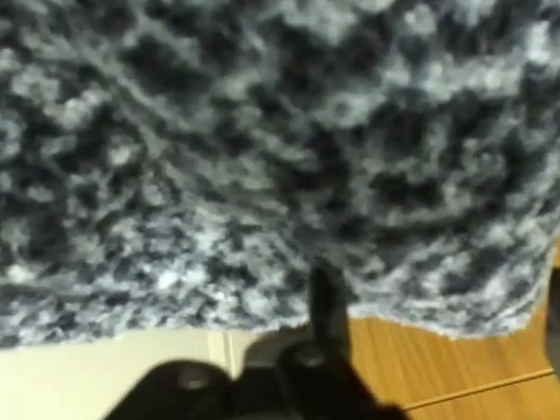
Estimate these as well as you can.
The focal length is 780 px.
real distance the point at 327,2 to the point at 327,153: 0.024 m.
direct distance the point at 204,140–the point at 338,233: 0.028 m.
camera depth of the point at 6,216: 0.143 m.
